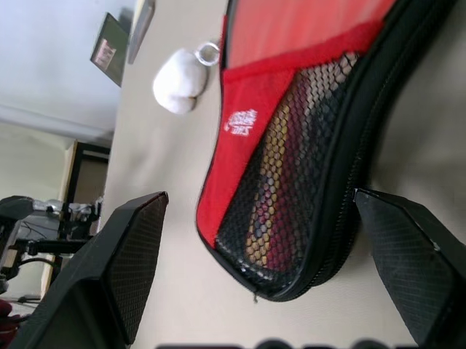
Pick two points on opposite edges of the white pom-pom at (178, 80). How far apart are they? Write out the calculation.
True size ≈ 4.4 cm
Edges: (160, 70), (200, 93)
Size in pixels = √((200 - 160)² + (93 - 70)²) = 46 px
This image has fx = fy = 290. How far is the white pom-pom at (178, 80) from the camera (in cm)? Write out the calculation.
Depth = focal length × true size / size in pixels = 290 × 4.4 / 46 = 27.7 cm
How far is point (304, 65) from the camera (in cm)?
13.2
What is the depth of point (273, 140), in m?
0.146
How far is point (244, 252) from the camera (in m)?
0.151
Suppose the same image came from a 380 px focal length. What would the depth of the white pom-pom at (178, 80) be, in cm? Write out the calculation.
Depth = focal length × true size / size in pixels = 380 × 4.4 / 46 = 36.3 cm
